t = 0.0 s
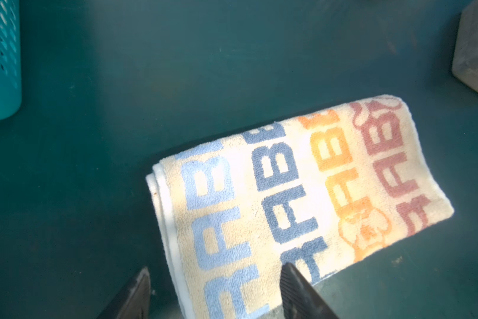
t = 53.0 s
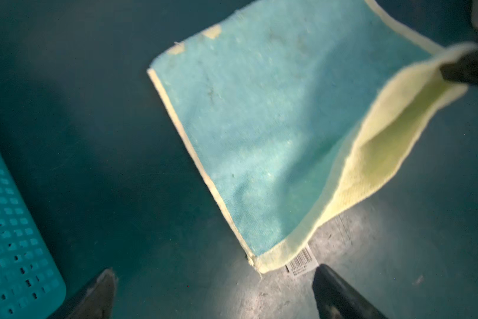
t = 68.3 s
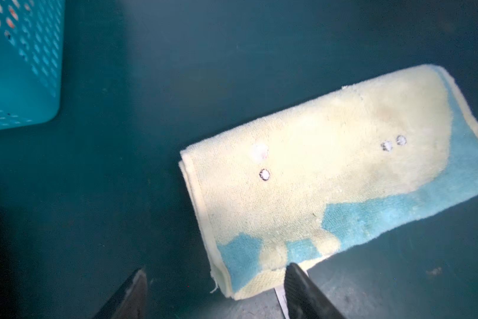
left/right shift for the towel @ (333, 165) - 10.5 cm to the right.
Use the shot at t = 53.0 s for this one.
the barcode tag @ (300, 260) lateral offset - 9.1 cm to the right.
